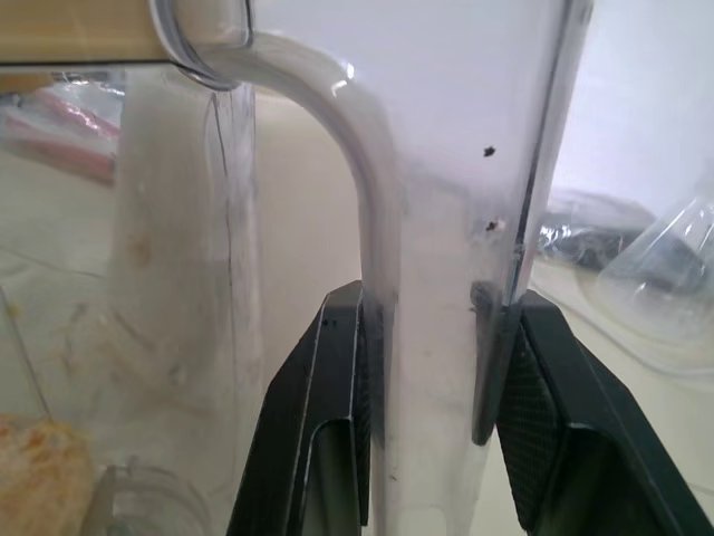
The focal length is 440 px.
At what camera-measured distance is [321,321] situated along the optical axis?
0.237ft

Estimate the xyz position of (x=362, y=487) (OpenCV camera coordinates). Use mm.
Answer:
(1, 34, 67)

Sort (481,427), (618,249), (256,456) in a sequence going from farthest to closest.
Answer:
1. (618,249)
2. (481,427)
3. (256,456)

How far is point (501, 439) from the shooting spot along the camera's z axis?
0.250 ft

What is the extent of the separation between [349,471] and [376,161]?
48 millimetres

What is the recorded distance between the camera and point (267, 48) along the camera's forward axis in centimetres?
6.8

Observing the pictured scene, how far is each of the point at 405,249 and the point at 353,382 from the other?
24mm

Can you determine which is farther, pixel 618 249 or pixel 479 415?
pixel 618 249

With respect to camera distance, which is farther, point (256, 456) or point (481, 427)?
point (481, 427)

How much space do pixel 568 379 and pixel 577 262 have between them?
0.427m

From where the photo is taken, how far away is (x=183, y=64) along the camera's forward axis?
6.9cm

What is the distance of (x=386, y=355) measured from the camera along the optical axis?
7.8cm

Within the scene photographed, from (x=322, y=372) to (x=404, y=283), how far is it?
0.021 metres

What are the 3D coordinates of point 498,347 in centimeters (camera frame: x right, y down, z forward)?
(2.4, 1.3, 7.3)

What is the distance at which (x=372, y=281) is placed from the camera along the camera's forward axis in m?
0.079

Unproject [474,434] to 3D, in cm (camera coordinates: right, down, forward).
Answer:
(2.3, 3.1, 8.3)

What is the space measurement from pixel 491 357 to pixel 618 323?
375 millimetres

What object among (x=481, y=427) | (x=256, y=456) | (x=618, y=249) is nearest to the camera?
(x=256, y=456)

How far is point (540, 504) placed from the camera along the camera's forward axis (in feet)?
0.210

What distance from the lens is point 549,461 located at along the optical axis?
0.060 m

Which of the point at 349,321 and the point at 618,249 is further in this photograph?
the point at 618,249

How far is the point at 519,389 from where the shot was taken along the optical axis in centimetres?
6.9

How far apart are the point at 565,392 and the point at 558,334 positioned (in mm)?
11
